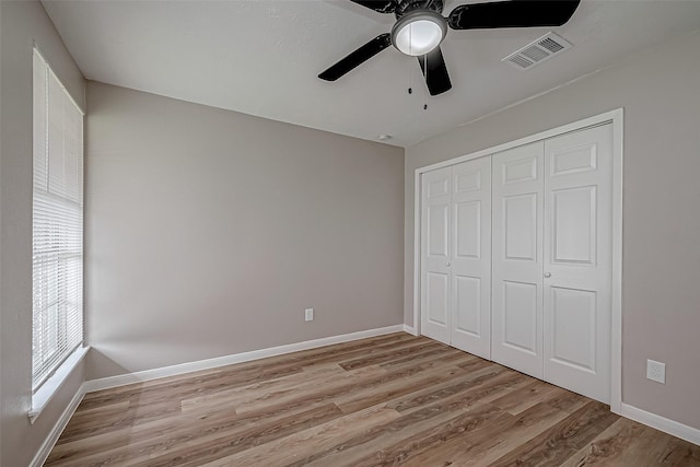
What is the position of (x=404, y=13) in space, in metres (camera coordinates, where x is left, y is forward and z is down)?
(-0.24, 1.42, -0.99)

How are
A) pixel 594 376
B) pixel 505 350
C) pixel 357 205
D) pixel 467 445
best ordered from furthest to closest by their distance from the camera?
pixel 357 205 > pixel 505 350 > pixel 594 376 > pixel 467 445

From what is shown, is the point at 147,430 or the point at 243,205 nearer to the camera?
the point at 147,430

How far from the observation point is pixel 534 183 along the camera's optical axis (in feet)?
8.87

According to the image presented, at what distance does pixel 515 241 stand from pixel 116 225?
134 inches

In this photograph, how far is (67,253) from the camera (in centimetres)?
213

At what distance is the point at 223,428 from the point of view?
200 centimetres

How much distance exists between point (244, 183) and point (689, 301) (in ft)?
11.1

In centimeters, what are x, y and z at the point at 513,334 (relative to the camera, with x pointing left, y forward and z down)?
(-150, 288, 92)

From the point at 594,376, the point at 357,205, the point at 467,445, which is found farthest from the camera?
the point at 357,205

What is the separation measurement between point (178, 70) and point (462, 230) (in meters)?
2.91

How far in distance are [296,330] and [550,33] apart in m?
3.19

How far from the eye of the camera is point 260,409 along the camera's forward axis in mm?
2213

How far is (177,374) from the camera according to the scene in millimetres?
2744

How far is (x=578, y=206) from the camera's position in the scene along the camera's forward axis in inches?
95.3

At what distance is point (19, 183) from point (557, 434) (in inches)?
125

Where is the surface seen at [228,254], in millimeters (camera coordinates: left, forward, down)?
(1150, 2973, 196)

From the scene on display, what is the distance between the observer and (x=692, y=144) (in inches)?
73.9

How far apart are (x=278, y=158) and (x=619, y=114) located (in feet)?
9.20

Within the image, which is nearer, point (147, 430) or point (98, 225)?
point (147, 430)

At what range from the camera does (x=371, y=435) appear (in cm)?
192

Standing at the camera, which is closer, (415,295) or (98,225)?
(98,225)

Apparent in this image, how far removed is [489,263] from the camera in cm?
308
